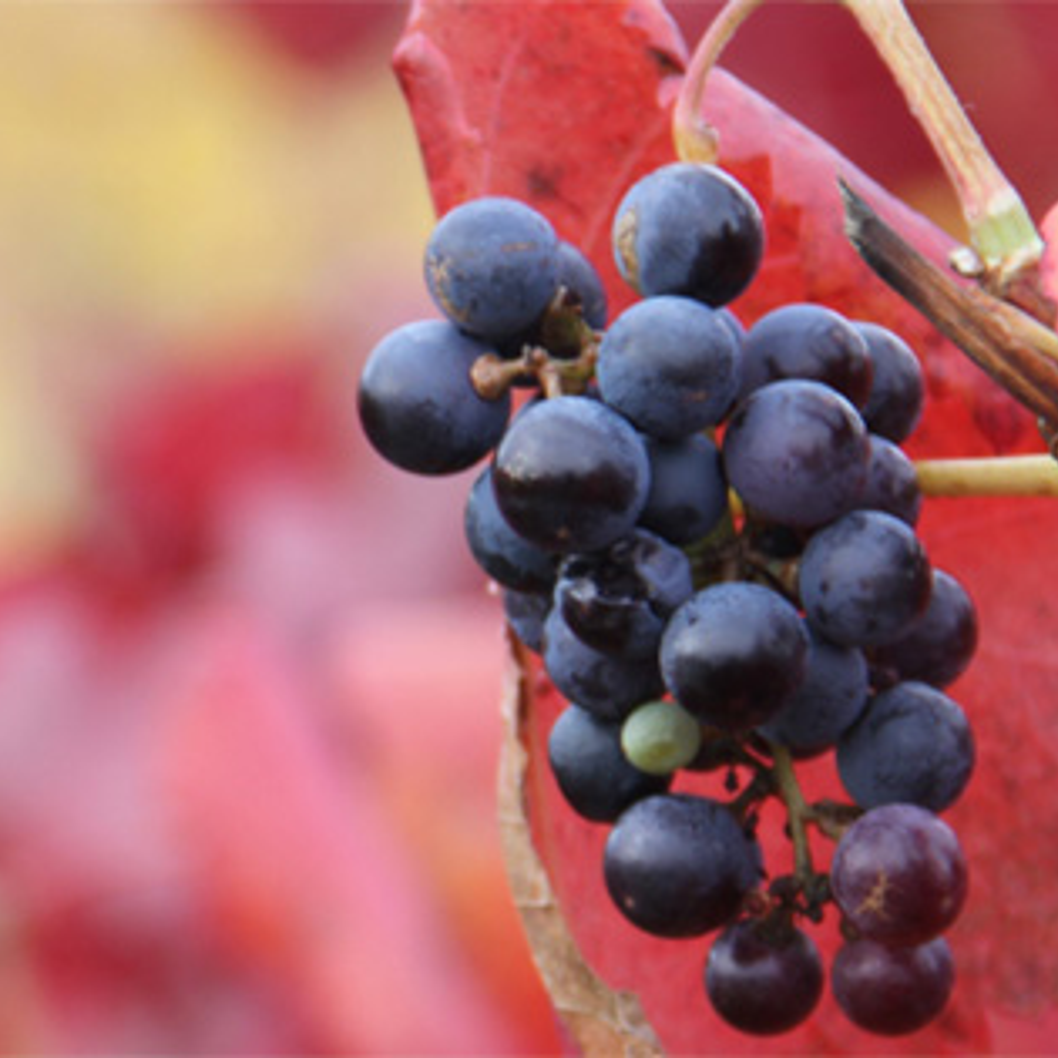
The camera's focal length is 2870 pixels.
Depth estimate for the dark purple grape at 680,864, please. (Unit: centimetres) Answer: 23.3 centimetres.
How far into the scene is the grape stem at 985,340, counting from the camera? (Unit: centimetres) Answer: 24.2 centimetres.
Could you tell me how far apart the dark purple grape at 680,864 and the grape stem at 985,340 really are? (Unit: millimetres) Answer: 52 millimetres.
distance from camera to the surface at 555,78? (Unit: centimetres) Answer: 26.9 centimetres.
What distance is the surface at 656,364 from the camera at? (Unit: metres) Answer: 0.224 metres.
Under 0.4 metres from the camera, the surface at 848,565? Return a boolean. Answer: True
